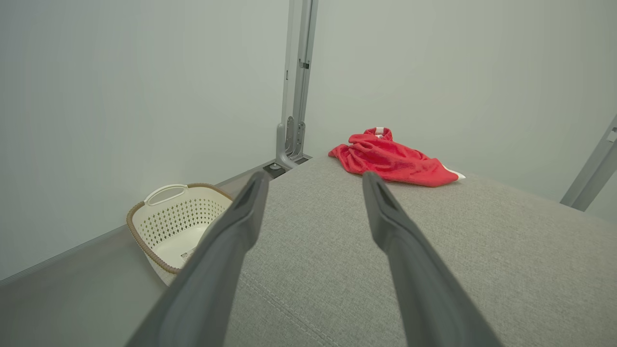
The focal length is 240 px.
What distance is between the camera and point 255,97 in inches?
29.72

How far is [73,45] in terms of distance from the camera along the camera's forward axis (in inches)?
14.31

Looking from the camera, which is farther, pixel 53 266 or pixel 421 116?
pixel 421 116

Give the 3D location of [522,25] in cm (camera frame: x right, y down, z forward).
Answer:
(55.7, -36.6, 57.6)

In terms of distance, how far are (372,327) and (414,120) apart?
2.329 feet

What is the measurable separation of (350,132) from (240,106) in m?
0.415

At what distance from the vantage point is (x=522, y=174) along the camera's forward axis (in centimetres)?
66.7

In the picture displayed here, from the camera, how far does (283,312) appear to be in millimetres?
207

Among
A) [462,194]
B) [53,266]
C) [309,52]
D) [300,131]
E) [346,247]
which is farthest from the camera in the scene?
[300,131]

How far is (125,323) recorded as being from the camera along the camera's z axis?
393 mm

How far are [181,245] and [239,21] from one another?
59.3 centimetres

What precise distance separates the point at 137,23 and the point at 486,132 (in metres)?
0.909

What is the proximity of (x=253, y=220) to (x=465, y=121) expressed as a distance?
2.651ft

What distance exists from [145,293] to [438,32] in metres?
0.978

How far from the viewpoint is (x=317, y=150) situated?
1.000 metres

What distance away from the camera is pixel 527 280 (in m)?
0.249

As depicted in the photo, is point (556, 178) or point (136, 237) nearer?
point (136, 237)

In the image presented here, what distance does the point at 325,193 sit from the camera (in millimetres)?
358

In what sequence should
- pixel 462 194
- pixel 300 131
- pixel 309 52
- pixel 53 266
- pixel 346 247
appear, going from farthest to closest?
1. pixel 300 131
2. pixel 309 52
3. pixel 53 266
4. pixel 462 194
5. pixel 346 247

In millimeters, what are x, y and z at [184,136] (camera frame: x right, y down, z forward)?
(-320, -76, 601)

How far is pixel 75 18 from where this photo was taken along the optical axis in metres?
0.354

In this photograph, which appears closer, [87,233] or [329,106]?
[87,233]

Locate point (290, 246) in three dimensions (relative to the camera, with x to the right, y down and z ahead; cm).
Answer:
(-2.0, 9.3, 26.9)
